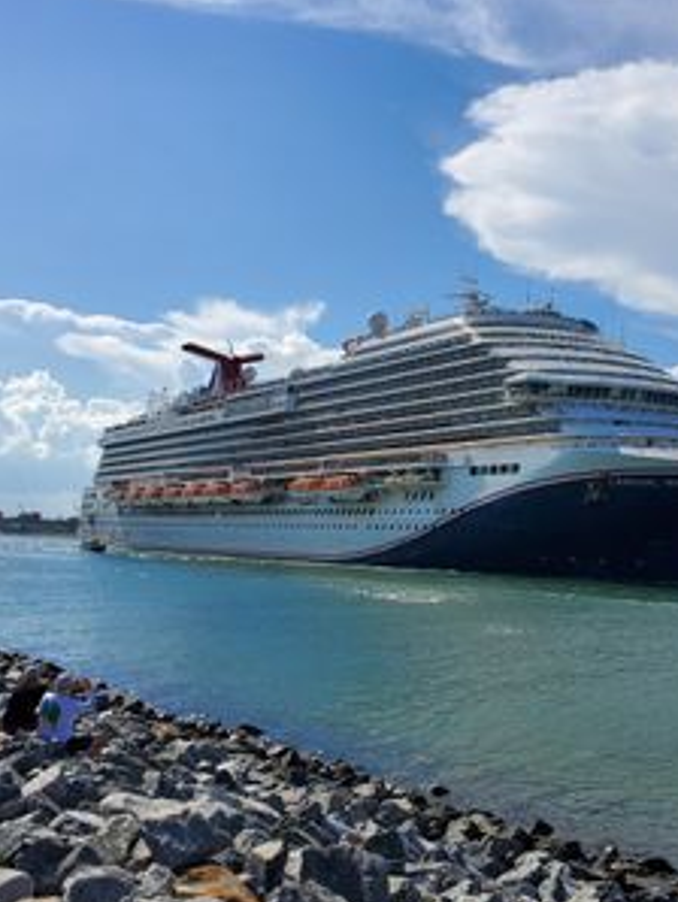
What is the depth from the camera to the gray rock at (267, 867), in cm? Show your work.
Edge pixels: (266, 840), (265, 891)
Physical span across the view ≈ 34.7 cm
Apparent span = √((266 − 265)² + (891 − 840)²) = 51 px
Focal length ≈ 1160 px
Distance = focal length × physical span ÷ apparent span = 1160 × 34.7 ÷ 51 = 789.3 cm
